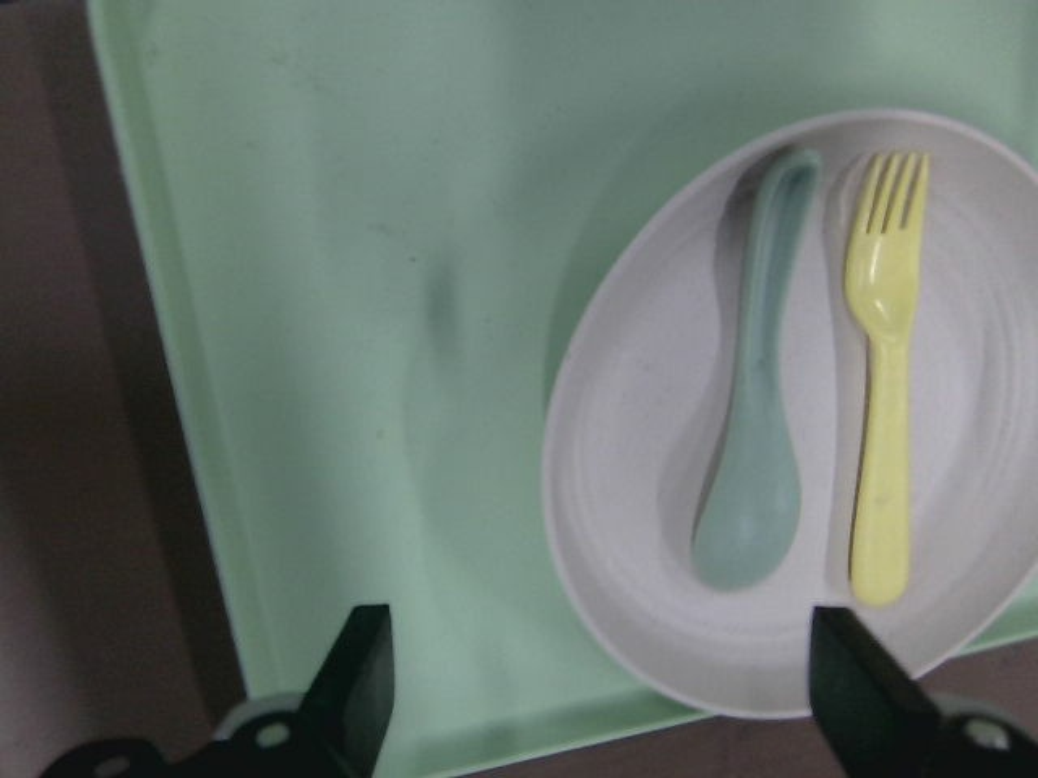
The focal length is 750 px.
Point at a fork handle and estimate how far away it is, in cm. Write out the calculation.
Pixel: (881, 538)
Endpoints: (879, 341), (879, 605)
Apparent size = 605 - 341 = 264 px
Physical size ≈ 9.6 cm
Depth = focal length × physical size / apparent size = 750 × 9.6 / 264 = 27.3 cm
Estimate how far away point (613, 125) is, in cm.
23.2
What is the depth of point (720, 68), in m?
0.235
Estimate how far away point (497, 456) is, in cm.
24.9
